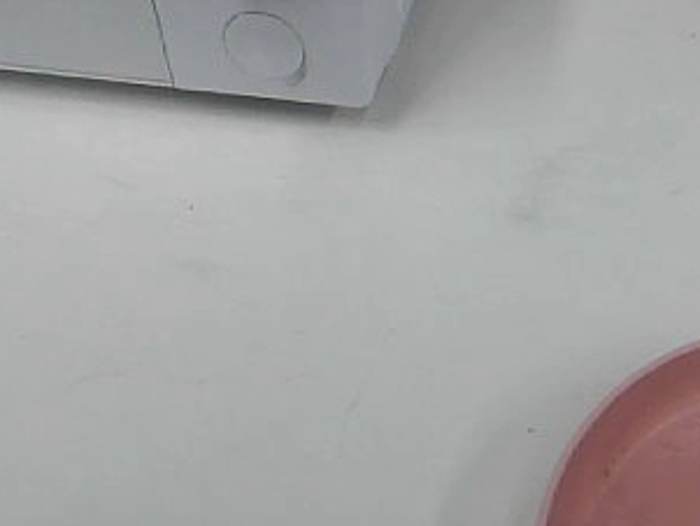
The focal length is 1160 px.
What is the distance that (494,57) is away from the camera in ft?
1.894

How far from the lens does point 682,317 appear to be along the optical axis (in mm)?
453

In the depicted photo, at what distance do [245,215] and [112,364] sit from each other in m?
0.091

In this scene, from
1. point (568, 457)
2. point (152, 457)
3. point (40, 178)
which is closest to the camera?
point (568, 457)

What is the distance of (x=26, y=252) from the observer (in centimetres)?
50.4

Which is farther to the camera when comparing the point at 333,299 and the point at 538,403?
the point at 333,299

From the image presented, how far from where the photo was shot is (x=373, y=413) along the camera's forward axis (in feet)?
1.419

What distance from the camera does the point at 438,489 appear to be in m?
0.407

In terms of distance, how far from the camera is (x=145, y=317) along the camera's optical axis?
474 mm

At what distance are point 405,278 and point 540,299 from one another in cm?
5.6

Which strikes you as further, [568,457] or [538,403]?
[538,403]

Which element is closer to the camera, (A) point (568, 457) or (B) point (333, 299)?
(A) point (568, 457)

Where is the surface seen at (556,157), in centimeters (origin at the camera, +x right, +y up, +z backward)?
(9.4, 4.8, -52.4)

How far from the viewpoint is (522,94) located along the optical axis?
1.824 feet

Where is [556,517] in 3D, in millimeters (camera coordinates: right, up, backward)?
(68, -84, -374)

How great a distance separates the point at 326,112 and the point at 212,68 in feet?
0.187

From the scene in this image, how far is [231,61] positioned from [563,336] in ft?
0.637

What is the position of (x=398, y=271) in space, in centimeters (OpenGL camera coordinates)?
(2.0, -0.3, -48.1)

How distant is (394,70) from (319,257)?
0.421ft

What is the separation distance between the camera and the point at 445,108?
0.552m

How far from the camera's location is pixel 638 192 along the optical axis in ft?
1.656

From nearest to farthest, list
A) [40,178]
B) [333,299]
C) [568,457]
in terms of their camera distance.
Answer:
[568,457] → [333,299] → [40,178]

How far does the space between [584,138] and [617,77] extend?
1.89 inches
